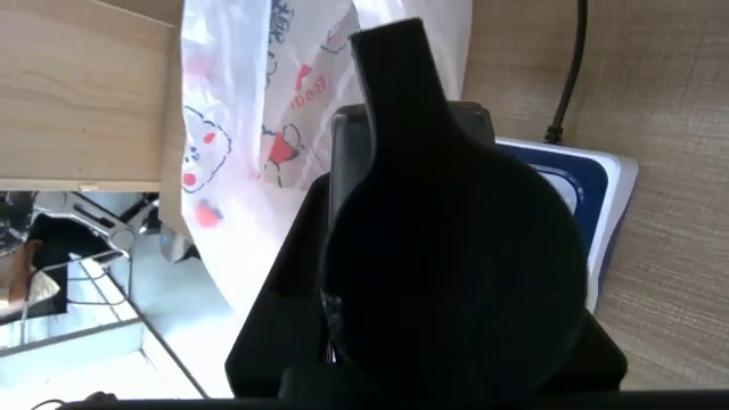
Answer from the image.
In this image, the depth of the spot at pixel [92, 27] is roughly 524 millimetres.
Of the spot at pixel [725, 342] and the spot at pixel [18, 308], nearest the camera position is the spot at pixel [725, 342].
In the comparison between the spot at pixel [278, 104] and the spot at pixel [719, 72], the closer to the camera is the spot at pixel [719, 72].
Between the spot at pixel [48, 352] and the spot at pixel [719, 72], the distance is 2851 millimetres.
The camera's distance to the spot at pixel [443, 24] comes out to 250 millimetres.
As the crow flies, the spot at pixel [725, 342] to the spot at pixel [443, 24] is 238 millimetres.
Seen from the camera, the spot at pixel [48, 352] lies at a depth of 2067 millimetres.
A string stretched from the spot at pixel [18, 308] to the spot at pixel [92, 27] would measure 2316 millimetres.
